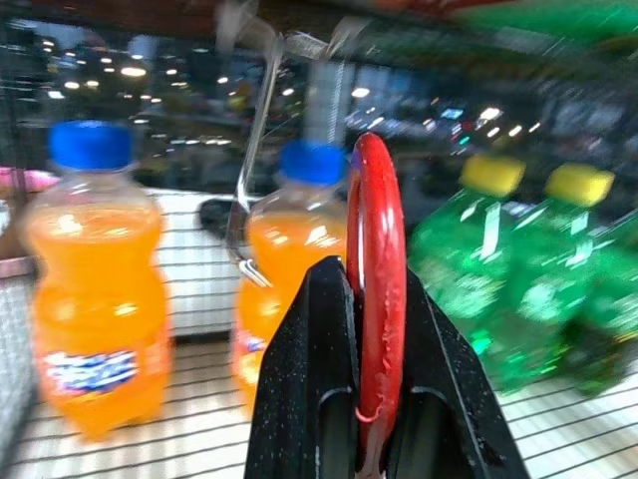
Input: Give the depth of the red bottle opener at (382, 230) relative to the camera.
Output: 2.3 in
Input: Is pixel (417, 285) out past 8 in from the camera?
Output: No
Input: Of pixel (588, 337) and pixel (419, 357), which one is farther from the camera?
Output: Pixel (588, 337)
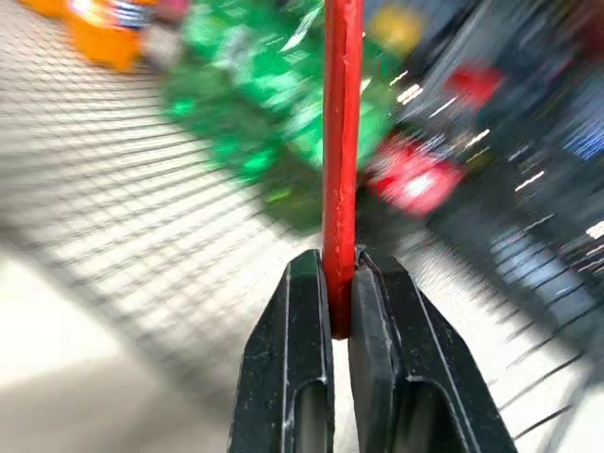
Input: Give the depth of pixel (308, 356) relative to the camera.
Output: 2.4 in
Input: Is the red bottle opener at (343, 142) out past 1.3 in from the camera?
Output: Yes
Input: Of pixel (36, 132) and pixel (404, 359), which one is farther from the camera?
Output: Pixel (36, 132)
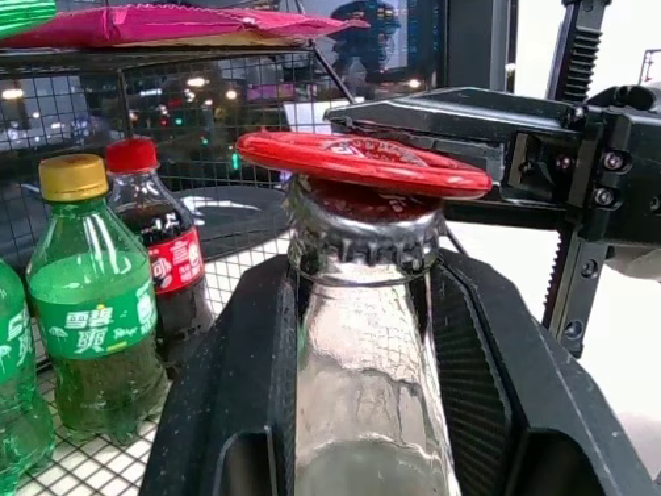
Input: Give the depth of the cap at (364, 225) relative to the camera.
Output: 3.4 in
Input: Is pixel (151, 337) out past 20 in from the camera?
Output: No
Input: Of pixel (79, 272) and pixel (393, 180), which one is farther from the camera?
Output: Pixel (79, 272)
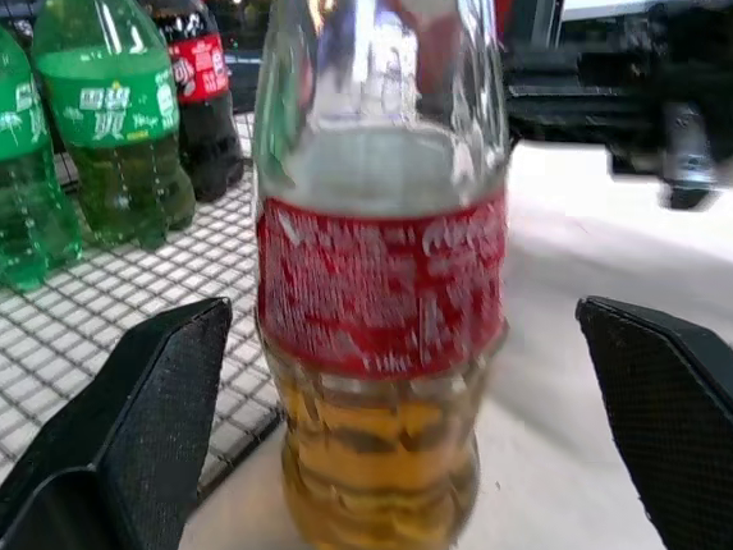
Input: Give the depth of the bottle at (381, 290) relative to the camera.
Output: 3.5 in
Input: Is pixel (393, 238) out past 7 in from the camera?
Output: No
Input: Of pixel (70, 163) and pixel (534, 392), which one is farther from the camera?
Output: Pixel (70, 163)
